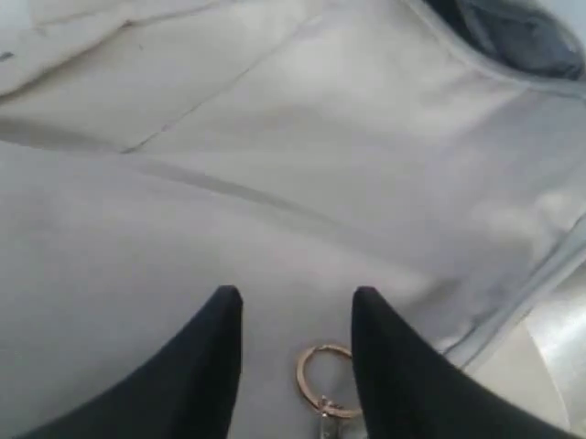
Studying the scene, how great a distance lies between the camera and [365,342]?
0.367ft

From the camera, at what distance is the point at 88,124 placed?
29.2 cm

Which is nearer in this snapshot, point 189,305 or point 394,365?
point 394,365

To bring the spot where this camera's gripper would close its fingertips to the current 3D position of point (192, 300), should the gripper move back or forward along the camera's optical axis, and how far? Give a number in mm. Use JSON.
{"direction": "forward", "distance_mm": 91}

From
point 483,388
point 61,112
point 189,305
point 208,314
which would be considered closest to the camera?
point 483,388

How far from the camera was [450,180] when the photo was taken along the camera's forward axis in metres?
0.275

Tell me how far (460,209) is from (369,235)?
0.061 m

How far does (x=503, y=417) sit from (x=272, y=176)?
8.14 inches

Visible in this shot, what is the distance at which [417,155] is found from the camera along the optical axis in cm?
28.6

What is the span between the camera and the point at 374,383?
10.7 centimetres

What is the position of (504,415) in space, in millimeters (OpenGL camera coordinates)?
(30, -31, -65)

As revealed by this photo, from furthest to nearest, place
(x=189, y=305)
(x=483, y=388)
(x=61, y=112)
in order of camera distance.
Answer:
(x=61, y=112) → (x=189, y=305) → (x=483, y=388)

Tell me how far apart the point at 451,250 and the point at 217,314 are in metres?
0.175

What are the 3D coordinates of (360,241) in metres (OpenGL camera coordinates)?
(0.036, -0.023, -0.238)

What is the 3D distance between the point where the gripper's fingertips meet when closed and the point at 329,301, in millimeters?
99

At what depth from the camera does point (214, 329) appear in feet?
0.319

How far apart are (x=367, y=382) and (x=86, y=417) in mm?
72

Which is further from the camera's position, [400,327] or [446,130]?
[446,130]

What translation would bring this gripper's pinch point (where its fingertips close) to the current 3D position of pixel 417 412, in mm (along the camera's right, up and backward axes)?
(20, -4, 43)

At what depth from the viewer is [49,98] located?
0.299 metres

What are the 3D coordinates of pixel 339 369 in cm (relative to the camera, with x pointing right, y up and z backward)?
(2.1, -7.4, -19.6)

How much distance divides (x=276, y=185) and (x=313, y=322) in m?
0.084

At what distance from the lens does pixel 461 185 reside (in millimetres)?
273

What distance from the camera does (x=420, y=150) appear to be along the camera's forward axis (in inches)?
11.33

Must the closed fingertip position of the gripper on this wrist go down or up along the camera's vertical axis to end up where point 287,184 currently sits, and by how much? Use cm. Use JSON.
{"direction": "up", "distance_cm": 4.0}

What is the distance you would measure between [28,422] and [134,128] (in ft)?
0.573

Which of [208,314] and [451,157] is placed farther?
[451,157]
